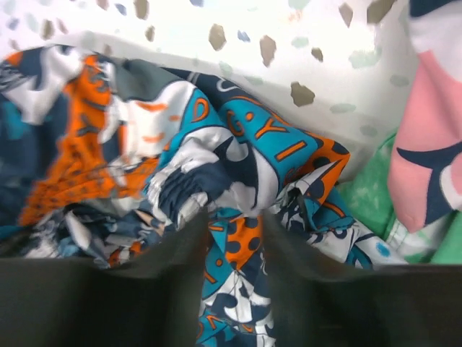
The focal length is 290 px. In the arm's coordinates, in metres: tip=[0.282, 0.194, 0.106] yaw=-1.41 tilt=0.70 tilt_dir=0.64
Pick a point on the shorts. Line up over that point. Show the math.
Shorts: at (216, 166)
Going straight down, the gripper lands at: (244, 202)
Gap right in the image ≈ -0.017 m
Gap up in the image ≈ 0.019 m
Image right, in the arm's axes = (cos(yaw), sin(yaw)) = (cos(-1.41), sin(-1.41)) = (0.160, -0.987)
Image up, in the arm's axes = (-sin(yaw), cos(yaw)) = (0.987, 0.160)
Move = gap right × image right + gap up × image up = -0.017 × (0.160, -0.987) + 0.019 × (0.987, 0.160) = (0.016, 0.020) m
Goal = tip + move = (0.282, 0.194) + (0.016, 0.020) = (0.298, 0.214) m
Length of the move = √(0.016² + 0.020²) = 0.026 m
Lined up already (within 0.02 m)? 0.026 ≥ 0.02, so no
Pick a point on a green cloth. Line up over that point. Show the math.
Green cloth: at (368, 202)
Going straight down, the gripper lands at: (244, 202)
Gap right in the image ≈ 0.069 m
Gap up in the image ≈ -0.009 m
Image right, in the arm's axes = (cos(yaw), sin(yaw)) = (cos(-1.41), sin(-1.41)) = (0.160, -0.987)
Image up, in the arm's axes = (-sin(yaw), cos(yaw)) = (0.987, 0.160)
Move = gap right × image right + gap up × image up = 0.069 × (0.160, -0.987) + (-0.009) × (0.987, 0.160) = (0.002, -0.070) m
Goal = tip + move = (0.282, 0.194) + (0.002, -0.070) = (0.284, 0.124) m
Length of the move = √(0.002² + (-0.070)²) = 0.070 m
Lined up already (within 0.02 m)? 0.070 ≥ 0.02, so no
